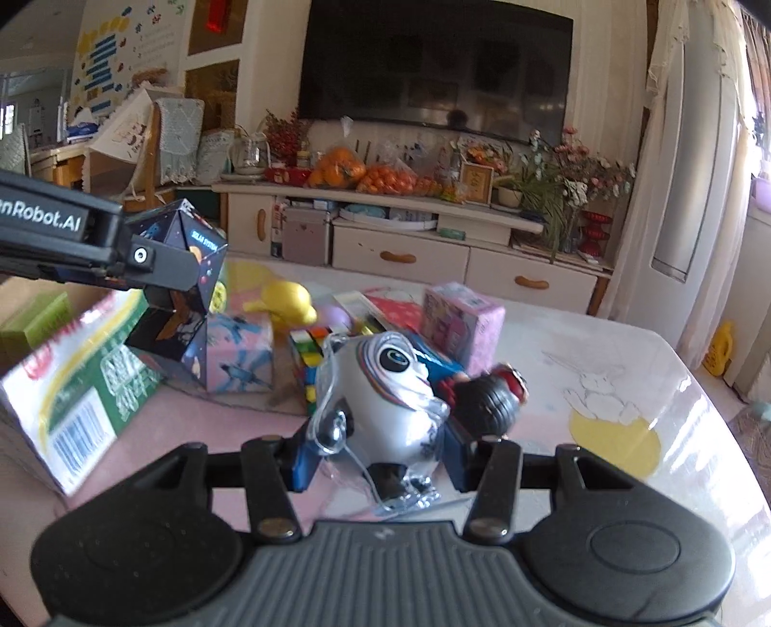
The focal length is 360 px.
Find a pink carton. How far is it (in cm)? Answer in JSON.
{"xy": [461, 323], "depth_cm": 31.5}
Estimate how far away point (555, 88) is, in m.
1.10
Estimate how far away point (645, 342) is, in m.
0.44
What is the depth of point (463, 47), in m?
1.10
